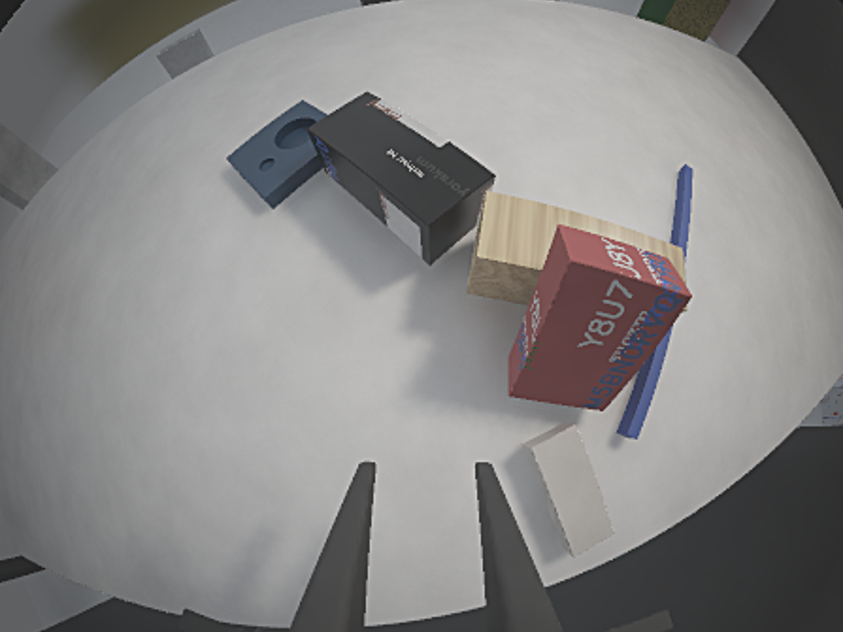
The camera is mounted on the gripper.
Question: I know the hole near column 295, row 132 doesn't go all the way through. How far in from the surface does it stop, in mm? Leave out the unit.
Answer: 11

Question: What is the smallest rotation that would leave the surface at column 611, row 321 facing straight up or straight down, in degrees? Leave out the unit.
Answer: 58

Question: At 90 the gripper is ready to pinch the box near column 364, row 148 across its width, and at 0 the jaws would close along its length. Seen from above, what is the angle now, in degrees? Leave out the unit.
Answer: 46

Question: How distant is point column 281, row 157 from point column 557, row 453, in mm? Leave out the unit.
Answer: 271

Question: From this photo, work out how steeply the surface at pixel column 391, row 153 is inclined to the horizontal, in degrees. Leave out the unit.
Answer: 0

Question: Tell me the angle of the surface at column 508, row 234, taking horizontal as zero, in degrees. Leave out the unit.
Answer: 0

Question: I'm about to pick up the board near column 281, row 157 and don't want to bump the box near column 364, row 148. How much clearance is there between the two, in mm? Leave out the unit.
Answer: 6

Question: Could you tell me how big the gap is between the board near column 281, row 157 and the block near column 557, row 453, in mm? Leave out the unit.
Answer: 233

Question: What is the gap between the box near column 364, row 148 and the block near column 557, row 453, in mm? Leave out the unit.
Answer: 121

